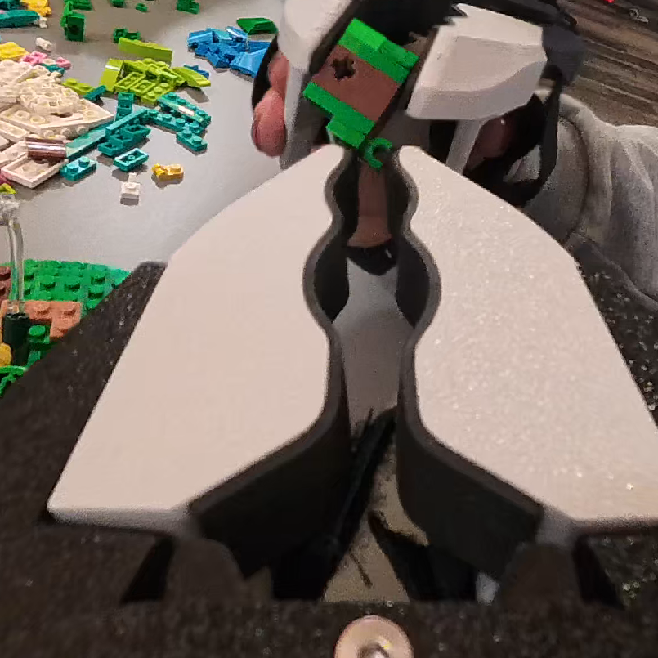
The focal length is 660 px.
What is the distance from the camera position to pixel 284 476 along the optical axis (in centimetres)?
7.3

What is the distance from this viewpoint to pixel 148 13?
0.457 metres

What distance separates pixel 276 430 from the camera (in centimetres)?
7.5

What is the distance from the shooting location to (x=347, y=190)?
11.9cm

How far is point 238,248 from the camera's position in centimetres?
9.8
